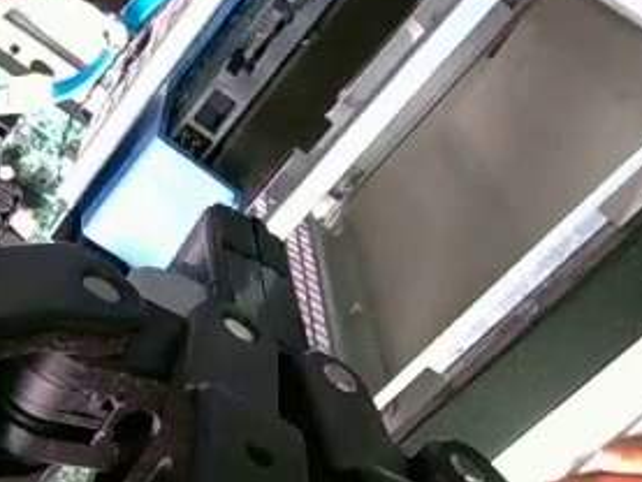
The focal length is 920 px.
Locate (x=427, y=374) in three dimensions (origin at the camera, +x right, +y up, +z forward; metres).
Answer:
(0.022, -0.028, 0.194)

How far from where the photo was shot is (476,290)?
23.7 centimetres

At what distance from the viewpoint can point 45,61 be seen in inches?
12.50

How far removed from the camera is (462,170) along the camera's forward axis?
0.29 m

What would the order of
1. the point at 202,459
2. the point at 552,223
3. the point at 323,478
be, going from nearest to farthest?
the point at 202,459, the point at 323,478, the point at 552,223

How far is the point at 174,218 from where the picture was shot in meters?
0.18

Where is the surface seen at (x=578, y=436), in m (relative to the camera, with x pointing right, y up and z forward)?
(0.113, -0.087, 0.421)

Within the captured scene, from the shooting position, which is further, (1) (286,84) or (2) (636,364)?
(2) (636,364)

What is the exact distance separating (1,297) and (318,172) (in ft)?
0.32

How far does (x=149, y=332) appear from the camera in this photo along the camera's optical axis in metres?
0.12

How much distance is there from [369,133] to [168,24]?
51 millimetres

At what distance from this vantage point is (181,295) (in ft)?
0.45

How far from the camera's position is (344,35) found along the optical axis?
0.577 feet

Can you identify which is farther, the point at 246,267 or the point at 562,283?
the point at 562,283

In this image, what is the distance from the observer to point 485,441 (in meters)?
0.20

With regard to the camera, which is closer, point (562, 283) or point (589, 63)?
point (562, 283)

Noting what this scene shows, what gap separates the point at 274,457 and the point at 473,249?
166 millimetres

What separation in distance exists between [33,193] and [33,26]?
0.06 meters

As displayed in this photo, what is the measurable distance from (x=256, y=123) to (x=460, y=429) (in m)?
0.08

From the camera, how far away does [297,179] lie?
7.41 inches

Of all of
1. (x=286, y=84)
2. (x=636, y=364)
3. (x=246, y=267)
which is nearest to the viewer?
(x=246, y=267)

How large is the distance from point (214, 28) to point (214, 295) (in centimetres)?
6.9

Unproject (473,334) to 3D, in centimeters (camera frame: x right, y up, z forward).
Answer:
(3.0, -1.9, 19.1)
